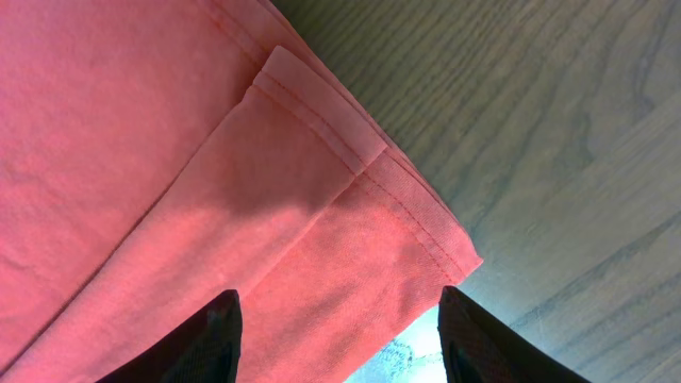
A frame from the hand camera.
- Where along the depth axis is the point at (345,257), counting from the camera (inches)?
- 6.2 in or so.
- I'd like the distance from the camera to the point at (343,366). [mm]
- About 164 mm.
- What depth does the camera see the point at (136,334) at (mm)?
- Maybe 161 mm.
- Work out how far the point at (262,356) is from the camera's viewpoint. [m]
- 0.163 m.
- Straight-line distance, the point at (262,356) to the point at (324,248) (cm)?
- Around 6.0 cm, point to point.
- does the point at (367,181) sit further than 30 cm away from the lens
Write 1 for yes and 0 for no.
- 0
